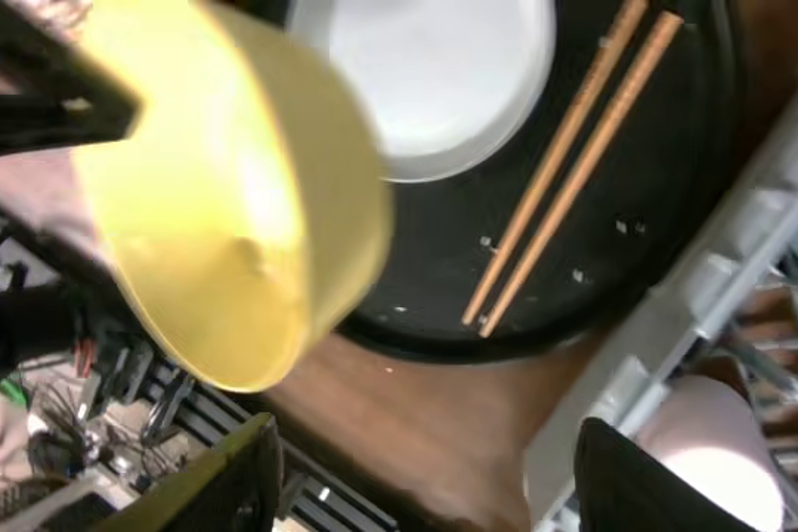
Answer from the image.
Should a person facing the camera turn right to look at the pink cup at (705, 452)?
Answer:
No.
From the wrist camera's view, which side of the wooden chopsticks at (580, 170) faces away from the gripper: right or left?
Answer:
Right.
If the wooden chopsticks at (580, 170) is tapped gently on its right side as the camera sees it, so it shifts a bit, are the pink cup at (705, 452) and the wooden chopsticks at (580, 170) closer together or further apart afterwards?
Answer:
Further apart.
